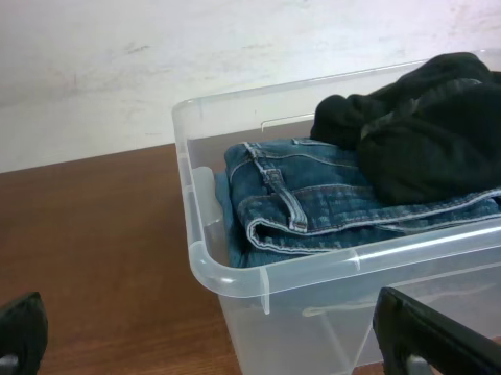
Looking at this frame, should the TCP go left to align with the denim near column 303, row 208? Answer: no
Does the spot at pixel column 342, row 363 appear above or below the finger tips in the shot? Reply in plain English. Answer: In the shot, the spot at pixel column 342, row 363 is below the finger tips.
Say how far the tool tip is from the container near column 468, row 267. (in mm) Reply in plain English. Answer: Measured at the fingertips, my distance to the container near column 468, row 267 is 179 mm.
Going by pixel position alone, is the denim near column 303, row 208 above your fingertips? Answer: Yes.
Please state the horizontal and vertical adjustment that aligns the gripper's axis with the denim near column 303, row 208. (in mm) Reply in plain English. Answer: To line the gripper up with the denim near column 303, row 208 in its own frame, it should move 62 mm to the right and 44 mm down.
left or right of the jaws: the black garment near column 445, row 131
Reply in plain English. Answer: To line up with the black garment near column 445, row 131, the gripper must shift right.
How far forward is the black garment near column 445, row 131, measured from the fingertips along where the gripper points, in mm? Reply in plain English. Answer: To be level with the black garment near column 445, row 131, the gripper must still advance 152 mm.
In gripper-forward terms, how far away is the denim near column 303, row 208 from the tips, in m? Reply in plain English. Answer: Only counting the approach direction, the denim near column 303, row 208 is forward of the fingertip plane by 0.134 m.
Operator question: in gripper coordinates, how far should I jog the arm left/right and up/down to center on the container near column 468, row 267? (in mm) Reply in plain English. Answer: To line the gripper up with the container near column 468, row 267 in its own frame, it should move 148 mm to the right and 54 mm down.
